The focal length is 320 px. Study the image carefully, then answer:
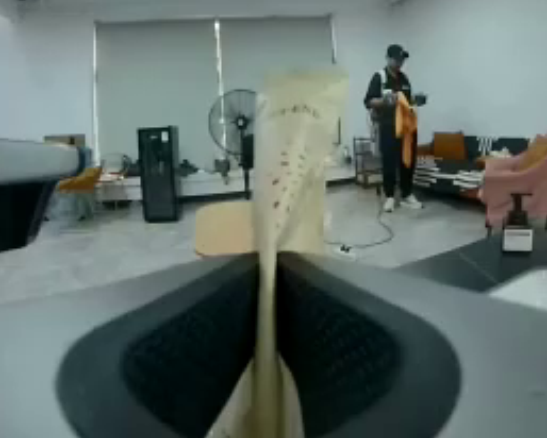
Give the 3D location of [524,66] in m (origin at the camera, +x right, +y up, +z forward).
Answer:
(2.552, 1.283, 2.485)

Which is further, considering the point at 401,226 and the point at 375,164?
the point at 375,164

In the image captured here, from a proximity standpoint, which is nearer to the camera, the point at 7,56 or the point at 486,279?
the point at 486,279

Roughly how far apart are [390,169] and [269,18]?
106.31 inches

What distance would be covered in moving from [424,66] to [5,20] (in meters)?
5.92

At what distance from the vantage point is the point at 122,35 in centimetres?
351.2

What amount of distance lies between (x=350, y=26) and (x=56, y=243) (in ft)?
15.16

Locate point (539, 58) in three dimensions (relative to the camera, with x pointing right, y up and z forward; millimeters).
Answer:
(2589, 1280, 2291)

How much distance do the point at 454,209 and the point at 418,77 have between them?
215.4 cm

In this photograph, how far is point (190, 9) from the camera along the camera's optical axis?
3513 mm

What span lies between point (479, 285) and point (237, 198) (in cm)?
385.6

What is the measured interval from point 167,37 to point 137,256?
2.88 metres

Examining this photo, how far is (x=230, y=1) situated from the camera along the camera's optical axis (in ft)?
11.73

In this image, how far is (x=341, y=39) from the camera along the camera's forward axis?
4.09 m

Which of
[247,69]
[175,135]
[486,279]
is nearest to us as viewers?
[486,279]

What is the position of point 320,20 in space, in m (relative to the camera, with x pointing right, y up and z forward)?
(0.724, 2.837, 4.021)

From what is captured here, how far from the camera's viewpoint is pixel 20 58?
10.547ft

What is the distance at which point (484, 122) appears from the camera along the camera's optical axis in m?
3.25

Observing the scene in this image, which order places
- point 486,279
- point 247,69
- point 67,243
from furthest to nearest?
point 247,69
point 67,243
point 486,279

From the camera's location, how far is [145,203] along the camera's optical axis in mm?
3436

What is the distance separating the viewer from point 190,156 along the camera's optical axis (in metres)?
4.25

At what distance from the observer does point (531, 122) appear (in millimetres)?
2654

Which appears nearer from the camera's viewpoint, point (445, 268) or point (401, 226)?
point (445, 268)
